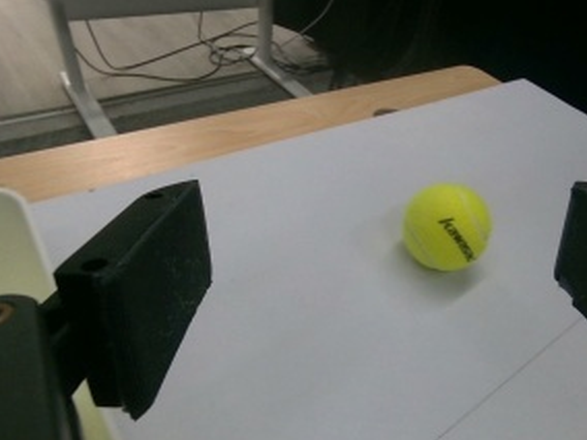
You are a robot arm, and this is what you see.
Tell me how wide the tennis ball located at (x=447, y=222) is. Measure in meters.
0.062 m
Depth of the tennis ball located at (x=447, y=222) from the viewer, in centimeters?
31.0 cm
